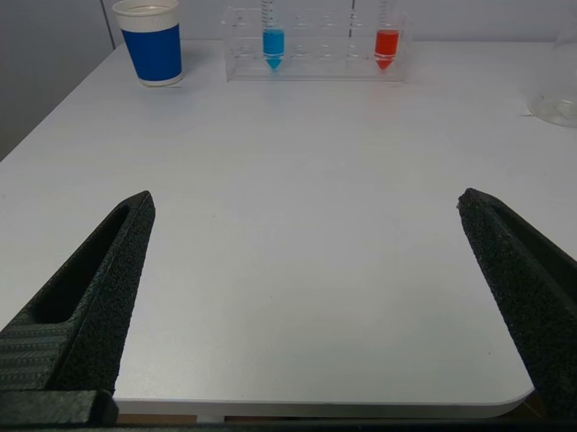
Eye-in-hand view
Of the surface at (366,34) and the surface at (365,164), the one in front from the camera's view is the surface at (365,164).
For the surface at (100,119) versus the surface at (107,47), the deeper object is the surface at (107,47).
The surface at (280,180) appears at a camera distance of 35.1cm.
